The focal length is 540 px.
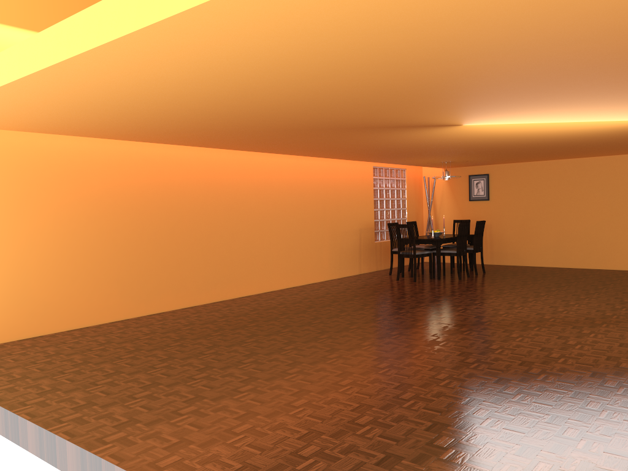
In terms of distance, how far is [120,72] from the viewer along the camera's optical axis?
2.57 meters

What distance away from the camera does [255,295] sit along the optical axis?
6.74m

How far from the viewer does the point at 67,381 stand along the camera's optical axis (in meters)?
3.44

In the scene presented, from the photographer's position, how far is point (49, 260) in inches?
190

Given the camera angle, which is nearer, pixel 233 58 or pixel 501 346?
pixel 233 58

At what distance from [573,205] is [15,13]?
7785 millimetres

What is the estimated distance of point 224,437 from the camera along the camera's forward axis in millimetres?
2509

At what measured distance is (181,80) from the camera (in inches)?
109

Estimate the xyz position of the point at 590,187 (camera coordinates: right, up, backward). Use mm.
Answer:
(4236, 738, -8340)

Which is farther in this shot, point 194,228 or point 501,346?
point 194,228

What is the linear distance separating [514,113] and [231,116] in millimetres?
2092

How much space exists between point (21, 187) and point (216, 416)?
3.05 m

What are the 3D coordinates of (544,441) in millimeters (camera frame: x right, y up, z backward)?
(1007, -897, -2372)

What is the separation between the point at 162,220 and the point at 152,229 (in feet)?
0.49

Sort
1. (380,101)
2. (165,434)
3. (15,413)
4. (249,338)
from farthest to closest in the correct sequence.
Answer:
(249,338) > (380,101) > (15,413) > (165,434)

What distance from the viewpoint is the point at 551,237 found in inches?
344

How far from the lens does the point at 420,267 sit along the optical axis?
9339 millimetres

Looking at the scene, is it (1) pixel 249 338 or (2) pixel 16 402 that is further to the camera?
(1) pixel 249 338

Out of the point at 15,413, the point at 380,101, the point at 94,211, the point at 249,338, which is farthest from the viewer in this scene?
the point at 94,211

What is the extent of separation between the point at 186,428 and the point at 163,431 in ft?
0.36

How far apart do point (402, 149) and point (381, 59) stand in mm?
3964

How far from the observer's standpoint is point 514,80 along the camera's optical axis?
117 inches

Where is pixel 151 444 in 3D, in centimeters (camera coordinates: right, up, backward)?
(-73, -94, -245)
